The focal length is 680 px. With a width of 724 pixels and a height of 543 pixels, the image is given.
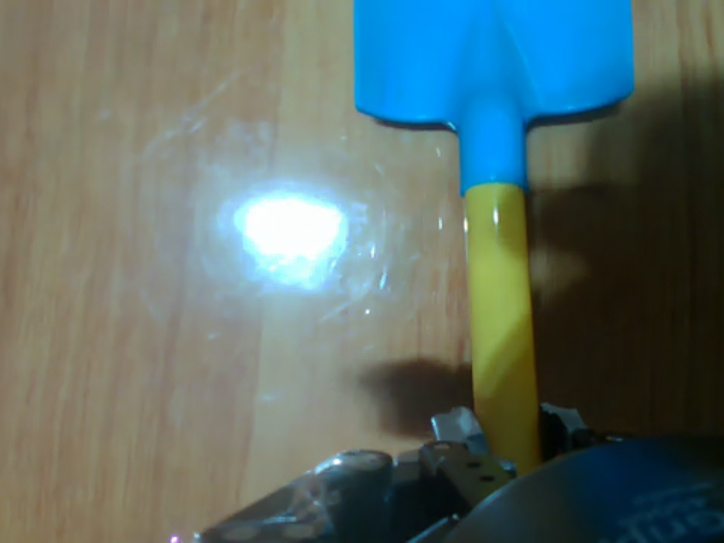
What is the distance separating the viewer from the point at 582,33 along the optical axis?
0.782 feet

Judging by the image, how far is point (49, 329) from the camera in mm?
288

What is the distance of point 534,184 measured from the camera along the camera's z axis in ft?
0.905

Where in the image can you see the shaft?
(501, 315)

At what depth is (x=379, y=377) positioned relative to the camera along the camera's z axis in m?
0.283

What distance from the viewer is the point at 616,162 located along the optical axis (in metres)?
0.274

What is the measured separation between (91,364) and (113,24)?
0.138 m

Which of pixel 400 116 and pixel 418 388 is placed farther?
pixel 418 388

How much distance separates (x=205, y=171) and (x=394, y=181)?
0.077m

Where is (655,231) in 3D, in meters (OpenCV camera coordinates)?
(0.119, -0.016, 0.274)

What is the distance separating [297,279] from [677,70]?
0.573 feet

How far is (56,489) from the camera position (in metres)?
0.291

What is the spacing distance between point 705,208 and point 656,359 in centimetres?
6.4

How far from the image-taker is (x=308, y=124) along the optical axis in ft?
0.915

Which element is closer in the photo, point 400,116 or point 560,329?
point 400,116

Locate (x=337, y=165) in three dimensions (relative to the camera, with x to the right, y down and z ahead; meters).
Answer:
(-0.010, -0.043, 0.279)

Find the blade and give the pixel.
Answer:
(490, 61)

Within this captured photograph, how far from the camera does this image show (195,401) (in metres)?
0.287
